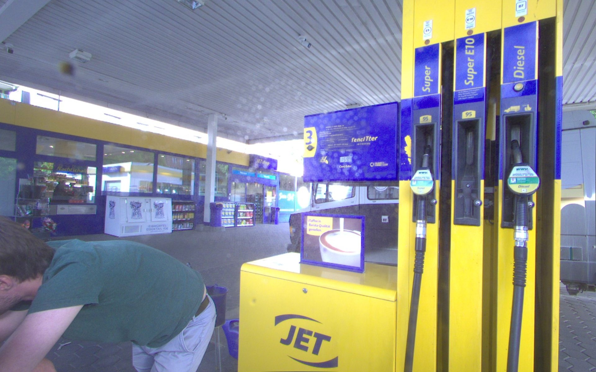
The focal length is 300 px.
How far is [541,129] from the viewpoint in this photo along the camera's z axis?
3.91ft

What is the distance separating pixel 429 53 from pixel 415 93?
15 centimetres

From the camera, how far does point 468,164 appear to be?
4.03 ft

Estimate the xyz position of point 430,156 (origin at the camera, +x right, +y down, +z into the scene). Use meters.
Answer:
(0.58, -0.15, 1.33)

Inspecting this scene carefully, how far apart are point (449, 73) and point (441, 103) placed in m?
0.25

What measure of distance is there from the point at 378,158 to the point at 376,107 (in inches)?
13.2

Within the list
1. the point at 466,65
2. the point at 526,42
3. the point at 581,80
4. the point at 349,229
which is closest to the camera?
the point at 526,42

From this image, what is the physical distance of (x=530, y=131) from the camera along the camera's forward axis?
3.35 feet

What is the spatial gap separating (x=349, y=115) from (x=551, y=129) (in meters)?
0.82

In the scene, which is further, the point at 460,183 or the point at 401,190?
the point at 401,190

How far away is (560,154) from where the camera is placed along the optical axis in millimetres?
1225

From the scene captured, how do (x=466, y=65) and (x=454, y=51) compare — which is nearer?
(x=454, y=51)

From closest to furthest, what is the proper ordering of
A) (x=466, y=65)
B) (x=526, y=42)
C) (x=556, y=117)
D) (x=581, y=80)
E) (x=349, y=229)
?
(x=526, y=42) → (x=581, y=80) → (x=556, y=117) → (x=466, y=65) → (x=349, y=229)

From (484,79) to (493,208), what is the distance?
1.63ft

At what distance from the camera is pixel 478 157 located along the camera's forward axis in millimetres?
1191

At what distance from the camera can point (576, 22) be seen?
1.04 m

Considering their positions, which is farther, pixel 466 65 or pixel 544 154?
pixel 466 65

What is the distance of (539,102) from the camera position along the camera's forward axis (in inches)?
44.3

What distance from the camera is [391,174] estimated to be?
1427mm

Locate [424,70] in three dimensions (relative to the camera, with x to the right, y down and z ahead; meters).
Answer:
(0.48, -0.45, 1.16)

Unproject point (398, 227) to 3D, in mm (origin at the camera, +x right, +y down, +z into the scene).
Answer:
(1688, 581, 5138)

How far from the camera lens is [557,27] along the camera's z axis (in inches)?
40.3

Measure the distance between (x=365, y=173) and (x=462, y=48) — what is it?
1.80 ft
